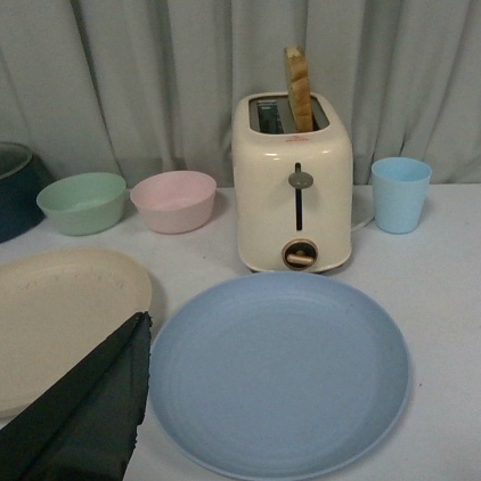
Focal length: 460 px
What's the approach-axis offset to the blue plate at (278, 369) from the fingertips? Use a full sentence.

The blue plate at (278, 369) lies ahead of the gripper tips, along the gripper axis, by 20.7 cm.

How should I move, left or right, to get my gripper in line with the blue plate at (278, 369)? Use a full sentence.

To line up with the blue plate at (278, 369), the gripper must shift left.

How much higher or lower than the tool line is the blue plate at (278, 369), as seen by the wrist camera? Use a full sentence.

In the tool frame, the blue plate at (278, 369)'s up/down displacement from the approach line is 25.7 cm down.

